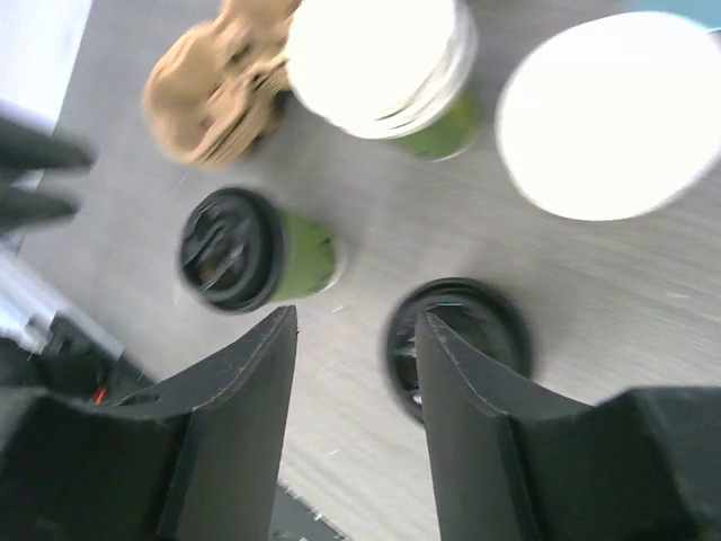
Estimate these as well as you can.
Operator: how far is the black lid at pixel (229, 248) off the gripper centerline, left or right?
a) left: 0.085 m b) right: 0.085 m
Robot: a
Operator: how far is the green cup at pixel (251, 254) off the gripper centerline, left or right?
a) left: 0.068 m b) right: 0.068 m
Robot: a
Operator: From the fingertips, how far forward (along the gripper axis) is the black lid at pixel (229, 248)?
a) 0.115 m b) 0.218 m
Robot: a
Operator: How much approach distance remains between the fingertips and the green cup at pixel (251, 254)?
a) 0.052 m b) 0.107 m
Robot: b
